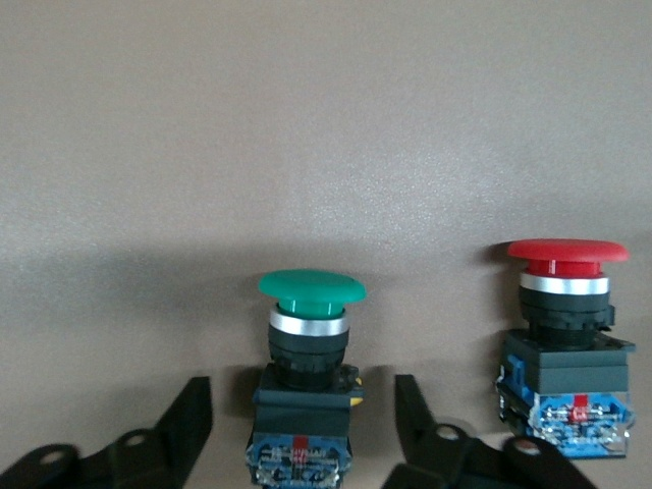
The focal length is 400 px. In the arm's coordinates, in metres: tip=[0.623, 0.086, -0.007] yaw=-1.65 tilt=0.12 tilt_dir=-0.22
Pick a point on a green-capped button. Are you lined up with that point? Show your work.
Green-capped button: at (311, 290)
Where the gripper would land: (302, 389)
Gap right in the image ≈ 0.004 m
Gap up in the image ≈ 0.044 m
Image right, in the arm's axes = (cos(yaw), sin(yaw)) = (cos(-1.65), sin(-1.65)) = (-0.079, -0.997)
Image up, in the arm's axes = (-sin(yaw), cos(yaw)) = (0.997, -0.079)
Move = gap right · image right + gap up · image up = 0.004 · (-0.079, -0.997) + 0.044 · (0.997, -0.079) = (0.044, -0.007) m
New position = tip + move = (0.623, 0.086) + (0.044, -0.007) = (0.667, 0.079) m
Length of the move = √(0.044² + (-0.007)²) = 0.045 m
Lined up (within 0.02 m)? 0.045 ≥ 0.02, so no
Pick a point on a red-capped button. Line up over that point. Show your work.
Red-capped button: at (565, 306)
Where the gripper would land: (302, 389)
Gap right in the image ≈ 0.094 m
Gap up in the image ≈ 0.038 m
Image right, in the arm's axes = (cos(yaw), sin(yaw)) = (cos(-1.65), sin(-1.65)) = (-0.079, -0.997)
Image up, in the arm's axes = (-sin(yaw), cos(yaw)) = (0.997, -0.079)
Move = gap right · image right + gap up · image up = 0.094 · (-0.079, -0.997) + 0.038 · (0.997, -0.079) = (0.030, -0.097) m
New position = tip + move = (0.623, 0.086) + (0.030, -0.097) = (0.653, -0.011) m
Length of the move = √(0.030² + (-0.097)²) = 0.102 m
Lined up before the move (within 0.02 m)? 0.102 ≥ 0.02, so no
